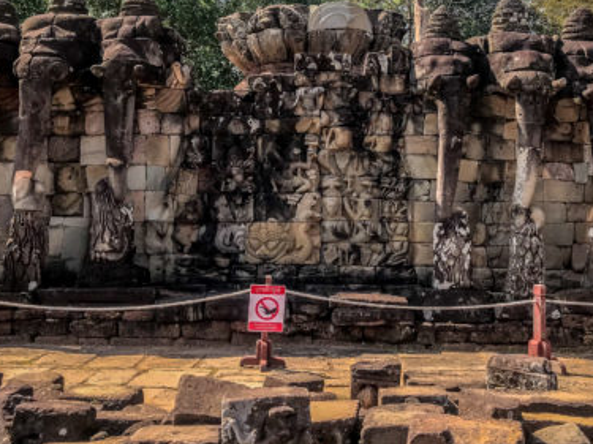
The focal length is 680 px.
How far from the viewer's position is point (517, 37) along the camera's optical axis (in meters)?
8.22

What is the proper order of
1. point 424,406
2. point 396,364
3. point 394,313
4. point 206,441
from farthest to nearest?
point 394,313, point 396,364, point 424,406, point 206,441

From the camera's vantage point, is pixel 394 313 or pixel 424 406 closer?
pixel 424 406

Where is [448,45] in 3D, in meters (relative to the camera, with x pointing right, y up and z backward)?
(1.91, 2.22, -8.27)

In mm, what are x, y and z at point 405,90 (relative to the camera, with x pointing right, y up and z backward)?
(1409, 1694, -8572)

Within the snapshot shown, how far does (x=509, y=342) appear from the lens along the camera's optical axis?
25.2ft

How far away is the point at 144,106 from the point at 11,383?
4.42 meters

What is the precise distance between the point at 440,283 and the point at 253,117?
10.4 feet

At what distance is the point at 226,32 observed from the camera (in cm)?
1009

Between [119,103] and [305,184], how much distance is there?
2487mm

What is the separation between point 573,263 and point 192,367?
5.20 metres

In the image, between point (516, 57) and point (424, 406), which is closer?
point (424, 406)

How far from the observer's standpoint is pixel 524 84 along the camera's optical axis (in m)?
7.93

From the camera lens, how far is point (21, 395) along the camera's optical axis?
4.61 meters

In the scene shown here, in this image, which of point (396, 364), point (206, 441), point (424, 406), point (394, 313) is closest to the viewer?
point (206, 441)

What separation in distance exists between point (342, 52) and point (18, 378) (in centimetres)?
575

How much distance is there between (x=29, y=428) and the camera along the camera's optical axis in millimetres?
4101

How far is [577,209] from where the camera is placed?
8951 mm

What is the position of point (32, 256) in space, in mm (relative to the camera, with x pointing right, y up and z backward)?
(-3052, -390, -8113)

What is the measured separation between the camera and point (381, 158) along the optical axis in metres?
8.55

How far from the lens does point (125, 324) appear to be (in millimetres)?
7966

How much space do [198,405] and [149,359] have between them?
9.24 ft

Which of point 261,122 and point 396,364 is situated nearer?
point 396,364
